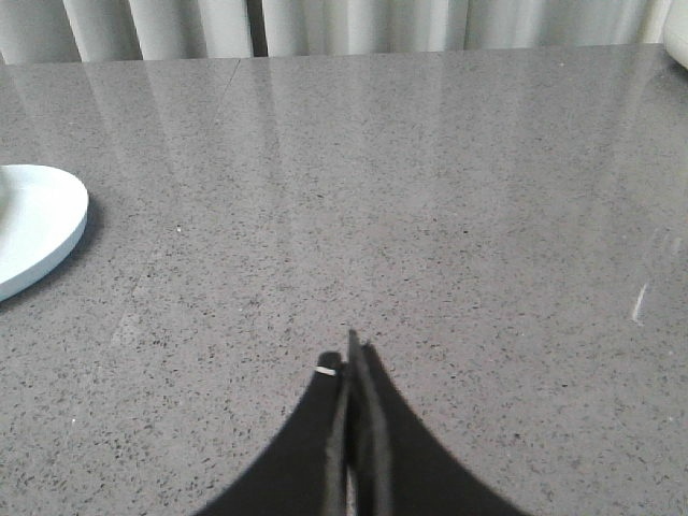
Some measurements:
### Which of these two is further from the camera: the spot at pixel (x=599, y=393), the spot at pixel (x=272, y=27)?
spot at pixel (x=272, y=27)

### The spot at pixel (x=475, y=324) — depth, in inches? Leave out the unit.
12.9

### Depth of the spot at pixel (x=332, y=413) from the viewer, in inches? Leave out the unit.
3.4

